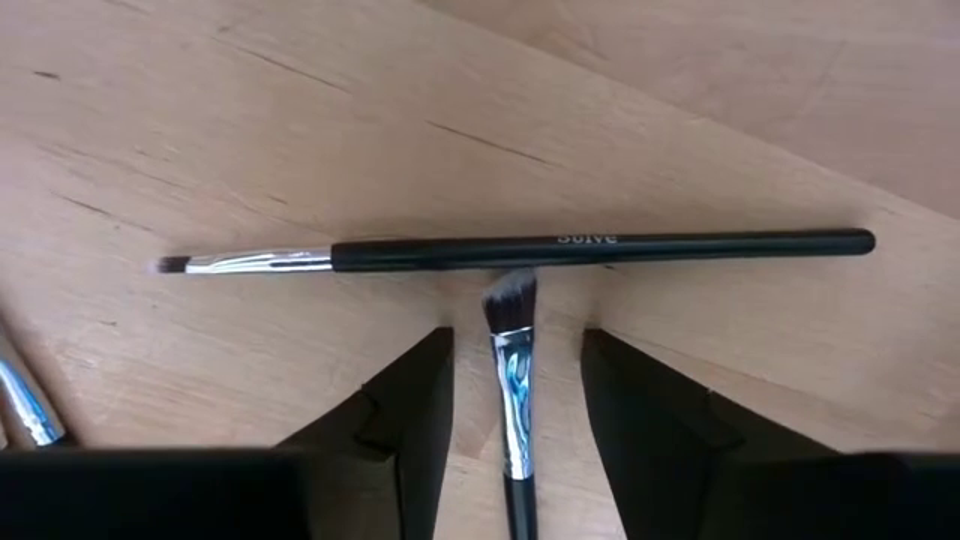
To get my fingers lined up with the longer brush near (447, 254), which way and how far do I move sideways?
Just about 17 mm left.
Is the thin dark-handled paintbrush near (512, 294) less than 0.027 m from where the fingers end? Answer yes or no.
yes
